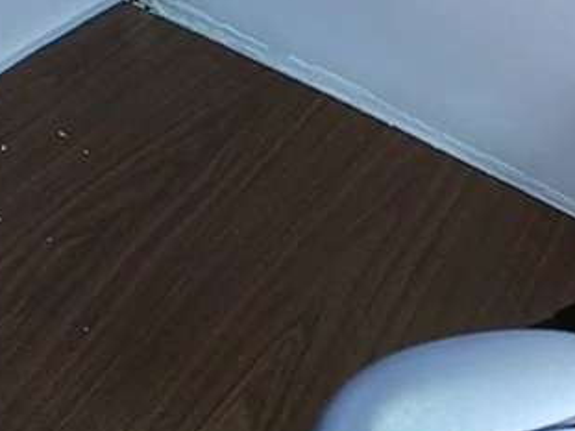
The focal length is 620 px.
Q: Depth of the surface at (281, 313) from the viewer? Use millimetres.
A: 468 mm
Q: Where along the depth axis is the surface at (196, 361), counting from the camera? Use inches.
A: 17.1 in
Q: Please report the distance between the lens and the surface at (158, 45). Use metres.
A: 0.678 m
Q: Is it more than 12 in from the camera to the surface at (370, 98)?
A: yep
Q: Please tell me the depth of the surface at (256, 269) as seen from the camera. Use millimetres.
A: 493 mm
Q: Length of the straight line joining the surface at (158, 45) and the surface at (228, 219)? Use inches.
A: 10.5 in
